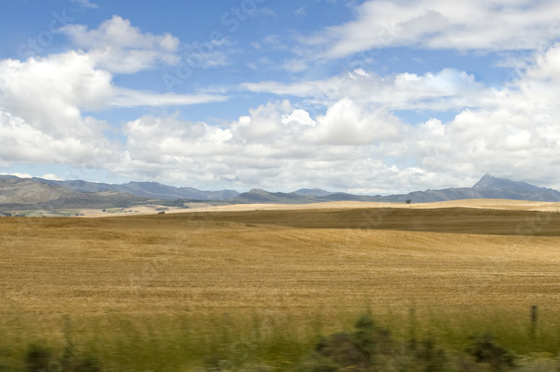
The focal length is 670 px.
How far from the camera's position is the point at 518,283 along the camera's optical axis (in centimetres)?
3224

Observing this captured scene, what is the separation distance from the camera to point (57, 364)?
31.2 ft

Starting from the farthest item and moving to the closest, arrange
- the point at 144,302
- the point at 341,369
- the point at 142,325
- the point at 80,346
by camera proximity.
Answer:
the point at 144,302, the point at 142,325, the point at 80,346, the point at 341,369

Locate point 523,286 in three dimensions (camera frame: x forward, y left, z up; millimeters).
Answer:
(30938, -11295, -4674)

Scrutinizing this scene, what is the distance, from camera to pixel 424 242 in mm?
60718

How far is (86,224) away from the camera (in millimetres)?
63755

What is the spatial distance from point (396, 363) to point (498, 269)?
32.0m

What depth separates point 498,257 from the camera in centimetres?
5035

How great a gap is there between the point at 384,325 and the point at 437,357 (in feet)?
12.4

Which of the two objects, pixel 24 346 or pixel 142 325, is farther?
pixel 142 325

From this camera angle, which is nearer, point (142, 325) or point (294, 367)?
point (294, 367)

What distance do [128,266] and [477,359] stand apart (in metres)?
28.2

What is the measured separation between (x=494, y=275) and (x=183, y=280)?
17069 mm

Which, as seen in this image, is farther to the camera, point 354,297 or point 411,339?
point 354,297

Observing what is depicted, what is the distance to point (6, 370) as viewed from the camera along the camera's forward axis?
8.37 metres

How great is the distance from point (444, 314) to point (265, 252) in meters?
31.3

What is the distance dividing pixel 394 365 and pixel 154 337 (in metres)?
5.00

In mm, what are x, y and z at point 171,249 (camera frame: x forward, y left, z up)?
(47170, 7642, -4537)

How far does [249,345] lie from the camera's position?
12.5m

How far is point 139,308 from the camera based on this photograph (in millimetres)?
20267

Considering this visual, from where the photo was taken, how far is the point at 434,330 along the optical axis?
14.2m

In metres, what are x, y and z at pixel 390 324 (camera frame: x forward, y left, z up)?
(15.05, -2.50, -3.13)

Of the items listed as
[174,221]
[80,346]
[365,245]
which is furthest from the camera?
[174,221]
